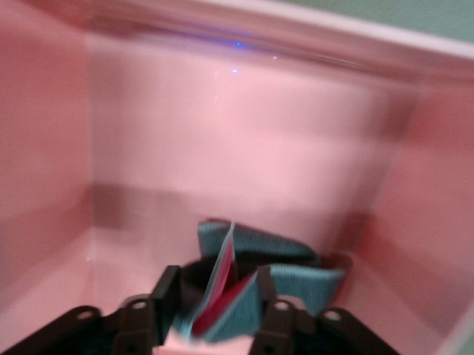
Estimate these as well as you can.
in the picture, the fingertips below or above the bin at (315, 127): below
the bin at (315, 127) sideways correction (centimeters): right by 6.5
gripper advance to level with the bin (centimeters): 4.9
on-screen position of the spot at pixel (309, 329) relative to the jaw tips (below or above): below
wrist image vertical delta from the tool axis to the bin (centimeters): up by 9.1
